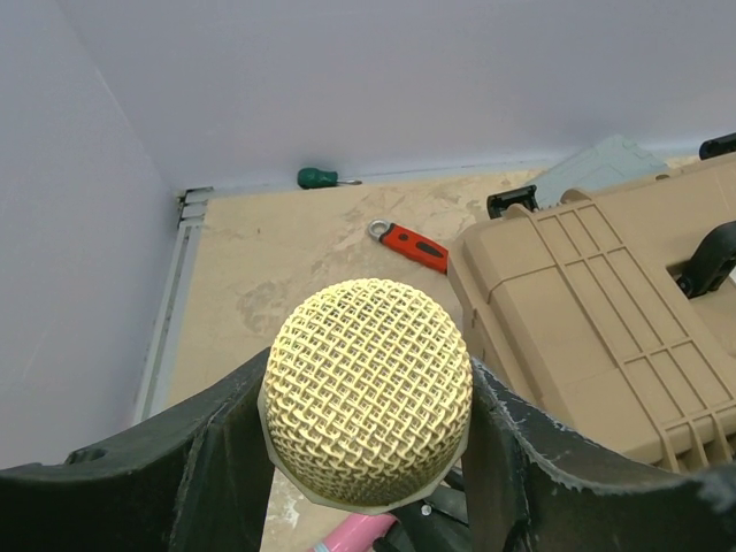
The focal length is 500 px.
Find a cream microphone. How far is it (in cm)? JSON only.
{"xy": [365, 393], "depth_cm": 11.0}
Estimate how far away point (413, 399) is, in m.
0.110
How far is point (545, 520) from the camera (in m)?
0.065
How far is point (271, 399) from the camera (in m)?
0.114
